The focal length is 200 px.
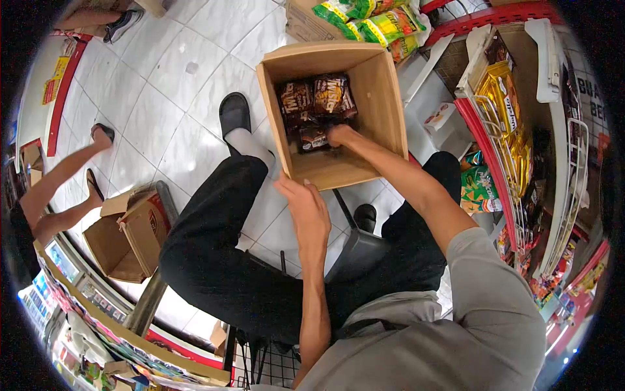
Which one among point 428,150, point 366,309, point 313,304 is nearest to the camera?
point 313,304

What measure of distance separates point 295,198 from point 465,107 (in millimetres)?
384

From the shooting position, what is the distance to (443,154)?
0.525m

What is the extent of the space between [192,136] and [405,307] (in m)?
0.949

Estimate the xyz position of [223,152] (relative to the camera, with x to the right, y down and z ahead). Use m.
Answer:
(-0.350, -0.167, 0.740)

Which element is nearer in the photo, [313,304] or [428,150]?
[313,304]

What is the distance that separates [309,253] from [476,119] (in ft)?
1.381

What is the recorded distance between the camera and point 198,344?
1.240m

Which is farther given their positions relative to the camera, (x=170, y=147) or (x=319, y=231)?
(x=170, y=147)

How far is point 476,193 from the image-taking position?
649mm

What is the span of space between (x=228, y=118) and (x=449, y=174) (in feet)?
2.603

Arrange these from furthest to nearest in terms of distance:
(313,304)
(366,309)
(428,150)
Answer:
(428,150) > (366,309) > (313,304)

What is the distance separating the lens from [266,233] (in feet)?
3.037

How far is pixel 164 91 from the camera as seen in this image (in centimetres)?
61.8

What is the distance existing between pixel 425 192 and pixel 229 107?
0.709 m

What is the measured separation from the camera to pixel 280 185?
399 millimetres

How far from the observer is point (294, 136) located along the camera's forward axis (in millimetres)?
727

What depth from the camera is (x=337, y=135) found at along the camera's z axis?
0.491 metres

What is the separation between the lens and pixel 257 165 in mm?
650

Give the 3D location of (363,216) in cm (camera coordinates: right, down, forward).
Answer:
(25.0, 10.3, 91.9)

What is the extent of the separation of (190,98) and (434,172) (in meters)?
0.946

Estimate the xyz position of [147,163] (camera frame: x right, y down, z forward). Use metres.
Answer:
(-0.771, -0.147, 0.701)
